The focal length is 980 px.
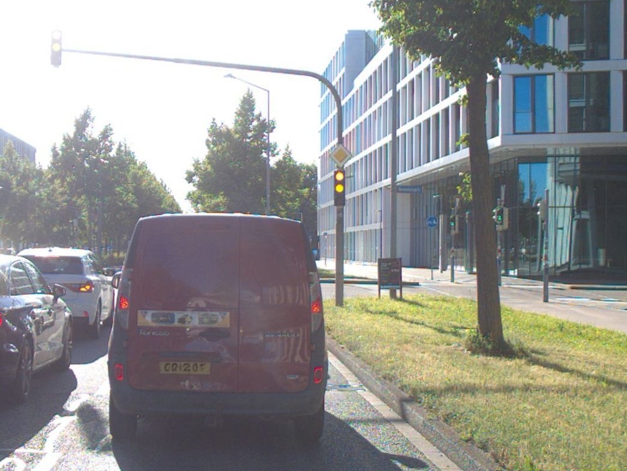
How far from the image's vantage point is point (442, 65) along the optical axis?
14.1 meters

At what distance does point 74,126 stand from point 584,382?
61066mm

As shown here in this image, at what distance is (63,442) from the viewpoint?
7.63 m

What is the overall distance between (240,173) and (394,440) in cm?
5917

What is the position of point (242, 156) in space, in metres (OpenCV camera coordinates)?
(-4.82, -5.12, 66.25)

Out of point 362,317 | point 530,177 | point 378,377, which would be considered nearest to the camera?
point 378,377

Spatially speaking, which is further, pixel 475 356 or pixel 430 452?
pixel 475 356

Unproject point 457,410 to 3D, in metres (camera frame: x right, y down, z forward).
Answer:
(1.26, 1.47, 8.69)

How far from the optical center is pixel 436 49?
14.2 m

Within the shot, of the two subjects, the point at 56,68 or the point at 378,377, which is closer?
the point at 378,377

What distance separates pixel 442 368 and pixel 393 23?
602 cm

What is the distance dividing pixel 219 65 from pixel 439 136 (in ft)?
136

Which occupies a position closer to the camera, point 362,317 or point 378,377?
point 378,377

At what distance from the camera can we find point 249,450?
746 centimetres

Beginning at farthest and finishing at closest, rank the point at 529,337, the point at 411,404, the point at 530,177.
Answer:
the point at 530,177 > the point at 529,337 > the point at 411,404

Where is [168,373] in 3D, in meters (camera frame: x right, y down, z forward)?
(-1.10, 1.00, 7.36)

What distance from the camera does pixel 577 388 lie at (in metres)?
10.1

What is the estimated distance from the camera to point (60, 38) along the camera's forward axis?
22.8 metres

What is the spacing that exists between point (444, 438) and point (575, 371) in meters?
4.18

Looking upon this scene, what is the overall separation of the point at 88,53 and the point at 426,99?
1887 inches

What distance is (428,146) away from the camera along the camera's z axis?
68854 millimetres

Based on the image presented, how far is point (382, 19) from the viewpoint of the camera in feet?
48.7

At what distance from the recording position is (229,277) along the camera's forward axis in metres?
7.43
